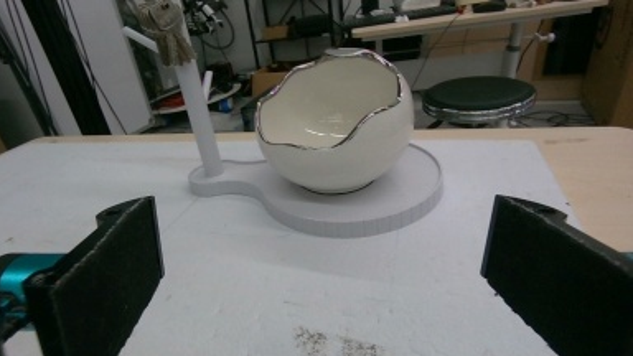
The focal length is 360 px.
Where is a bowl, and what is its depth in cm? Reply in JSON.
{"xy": [335, 116], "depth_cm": 33.7}
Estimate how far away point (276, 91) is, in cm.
33.5
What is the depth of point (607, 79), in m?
1.719
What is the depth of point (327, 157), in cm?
26.3
